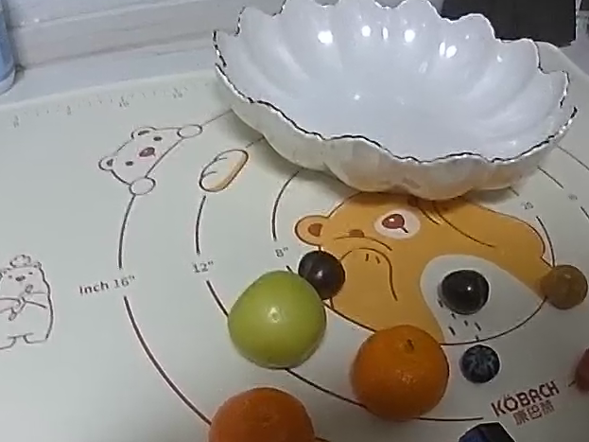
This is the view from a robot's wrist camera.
<question>If this photo were flipped vertically, top to bottom, would the green fruit at pixel column 278, row 321 be on the left or right side of the blueberry at pixel column 477, row 363?</question>
<answer>left</answer>
<question>Would pulling the green fruit at pixel column 278, row 321 toward the blueberry at pixel column 477, row 363 mean dragging it to the right in the image?</question>
<answer>yes</answer>
